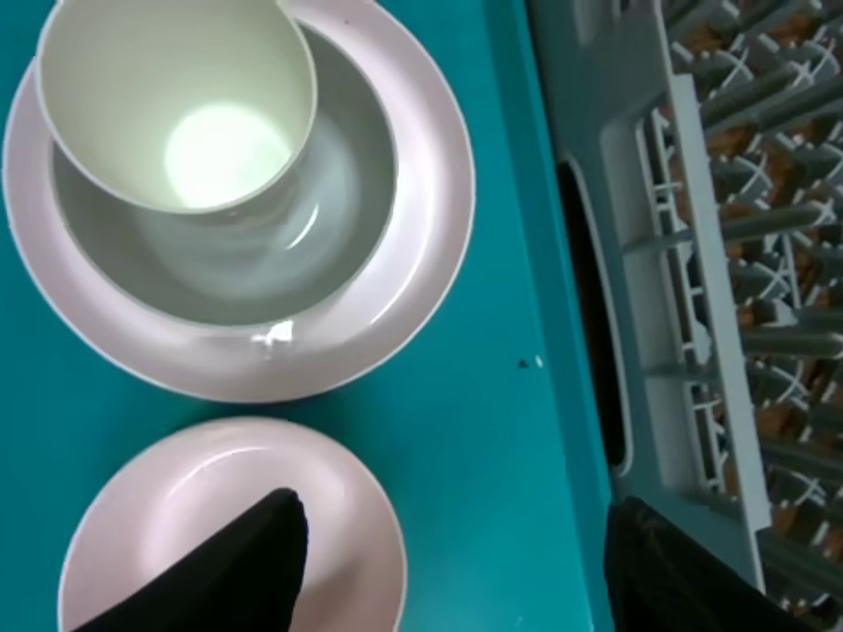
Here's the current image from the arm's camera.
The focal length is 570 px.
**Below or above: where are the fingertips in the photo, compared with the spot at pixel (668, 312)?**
Below

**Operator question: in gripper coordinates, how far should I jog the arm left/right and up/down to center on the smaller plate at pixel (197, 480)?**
Left: 10.9 cm; down: 9.5 cm

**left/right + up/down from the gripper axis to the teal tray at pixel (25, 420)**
Left: 18.0 cm; down: 7.0 cm

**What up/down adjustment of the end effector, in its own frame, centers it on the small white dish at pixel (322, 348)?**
Down: 5.2 cm

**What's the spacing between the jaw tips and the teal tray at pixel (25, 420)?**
Approx. 22.8 cm

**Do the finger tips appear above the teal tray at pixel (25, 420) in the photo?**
No

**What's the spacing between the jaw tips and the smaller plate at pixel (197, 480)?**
Approx. 18.4 cm

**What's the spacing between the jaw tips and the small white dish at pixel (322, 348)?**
Approx. 17.0 cm

